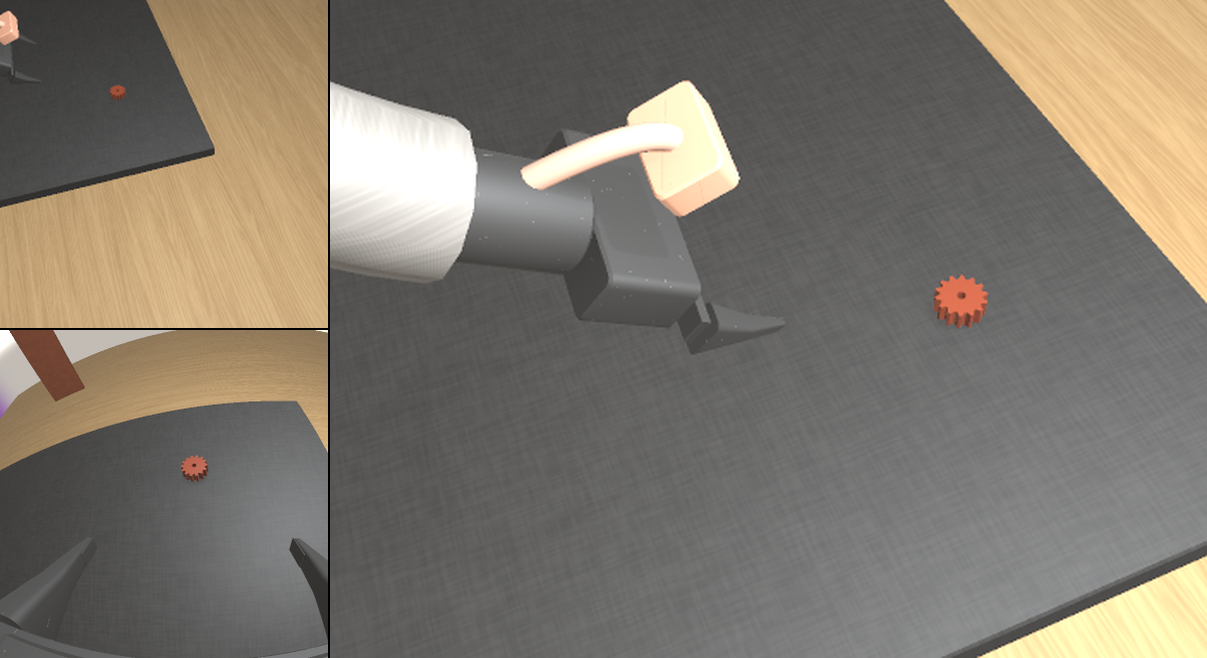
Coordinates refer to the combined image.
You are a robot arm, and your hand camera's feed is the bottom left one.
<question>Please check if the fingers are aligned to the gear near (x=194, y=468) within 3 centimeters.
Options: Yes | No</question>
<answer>Yes</answer>
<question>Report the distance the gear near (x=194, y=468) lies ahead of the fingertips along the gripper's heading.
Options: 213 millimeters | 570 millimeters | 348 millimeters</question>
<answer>213 millimeters</answer>
